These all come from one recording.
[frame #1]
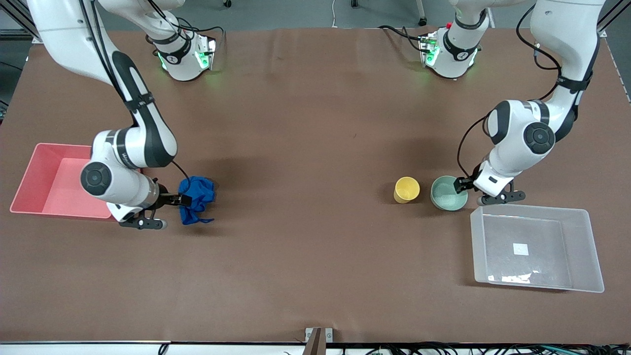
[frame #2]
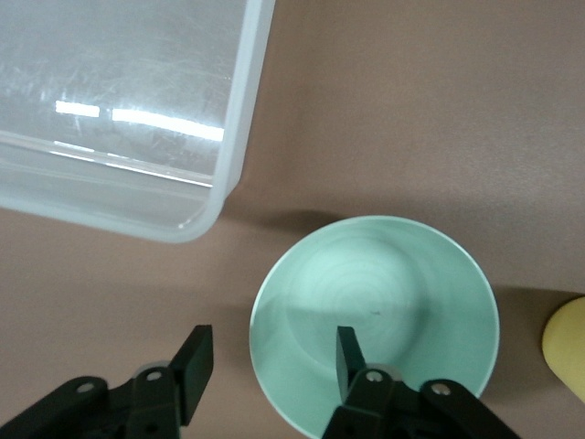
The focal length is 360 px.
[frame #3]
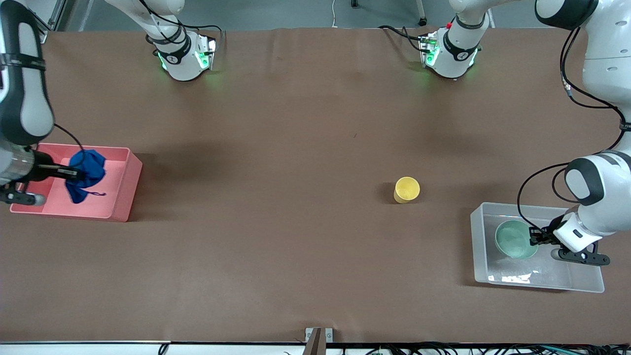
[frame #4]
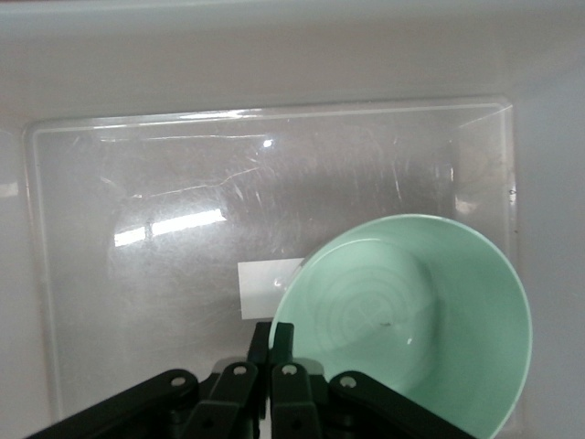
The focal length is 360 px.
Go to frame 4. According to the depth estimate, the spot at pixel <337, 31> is 13.5 cm from the camera.
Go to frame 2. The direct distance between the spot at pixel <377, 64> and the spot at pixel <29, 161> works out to 19.3 cm.
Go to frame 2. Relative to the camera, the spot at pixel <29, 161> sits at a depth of 18.3 cm.
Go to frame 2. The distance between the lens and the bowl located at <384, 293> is 21.2 cm.
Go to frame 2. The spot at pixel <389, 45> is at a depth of 19.3 cm.
